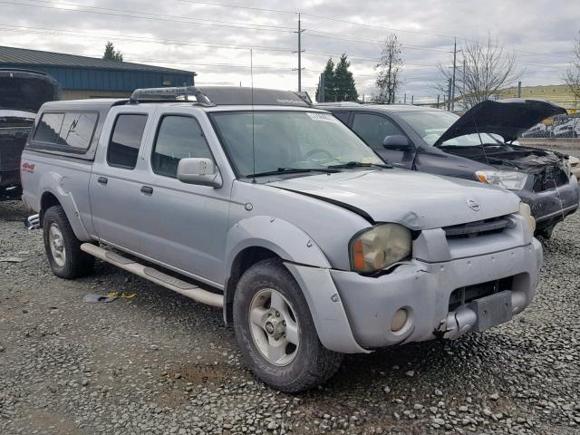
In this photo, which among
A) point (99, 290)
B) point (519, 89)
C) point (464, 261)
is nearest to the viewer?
point (464, 261)

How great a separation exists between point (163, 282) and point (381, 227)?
2033 millimetres

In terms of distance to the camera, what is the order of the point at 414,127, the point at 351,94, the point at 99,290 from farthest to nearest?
the point at 351,94 → the point at 414,127 → the point at 99,290

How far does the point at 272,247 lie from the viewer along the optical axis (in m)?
3.44

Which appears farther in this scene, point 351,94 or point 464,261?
point 351,94

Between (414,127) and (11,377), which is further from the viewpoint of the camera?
(414,127)

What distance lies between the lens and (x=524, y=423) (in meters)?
3.18

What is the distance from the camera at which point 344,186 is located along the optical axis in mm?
3699

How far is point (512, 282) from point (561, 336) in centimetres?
106

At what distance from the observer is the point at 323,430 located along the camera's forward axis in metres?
3.14

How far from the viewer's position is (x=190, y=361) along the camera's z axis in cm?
407

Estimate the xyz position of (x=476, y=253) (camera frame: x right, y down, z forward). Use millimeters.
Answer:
(1080, 208, 3350)

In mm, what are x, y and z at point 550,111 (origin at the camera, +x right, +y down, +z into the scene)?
(2905, -1187, 6441)

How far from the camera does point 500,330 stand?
4512 mm

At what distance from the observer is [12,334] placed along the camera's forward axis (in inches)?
181

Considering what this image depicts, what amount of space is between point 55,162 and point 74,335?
7.25 ft

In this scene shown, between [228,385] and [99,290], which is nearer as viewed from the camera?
[228,385]

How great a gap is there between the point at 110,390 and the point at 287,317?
48.8 inches

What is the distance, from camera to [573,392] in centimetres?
350

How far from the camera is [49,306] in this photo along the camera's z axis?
5277 millimetres

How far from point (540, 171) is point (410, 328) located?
13.2 feet

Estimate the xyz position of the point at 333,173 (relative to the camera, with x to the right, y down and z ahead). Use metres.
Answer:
(0.31, -0.32, 4.17)

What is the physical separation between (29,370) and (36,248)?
13.2 feet
